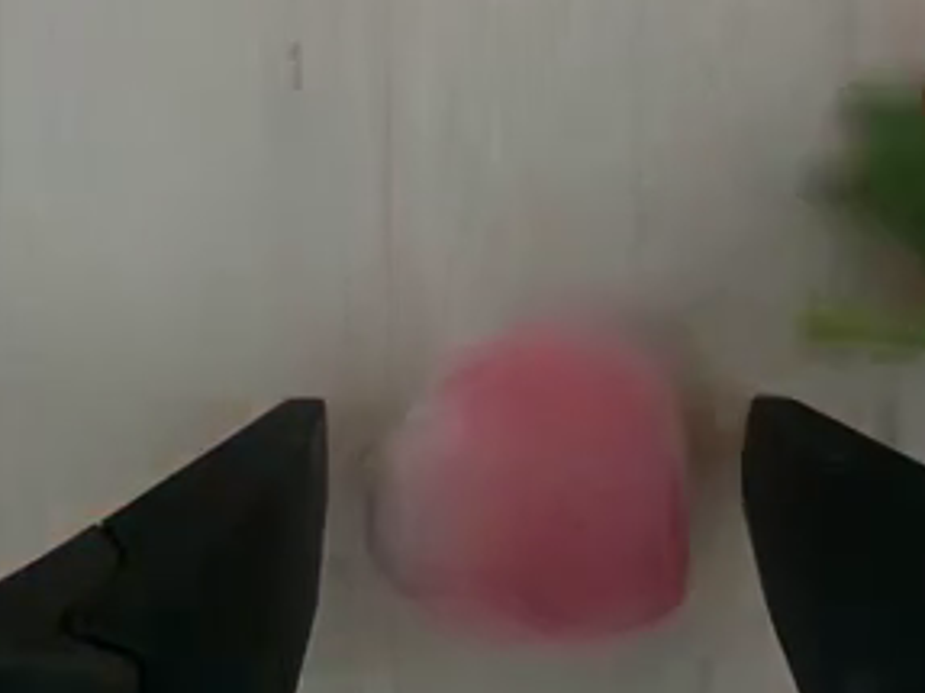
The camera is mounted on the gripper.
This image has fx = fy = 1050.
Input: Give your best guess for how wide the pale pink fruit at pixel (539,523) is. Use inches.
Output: 1.2 inches
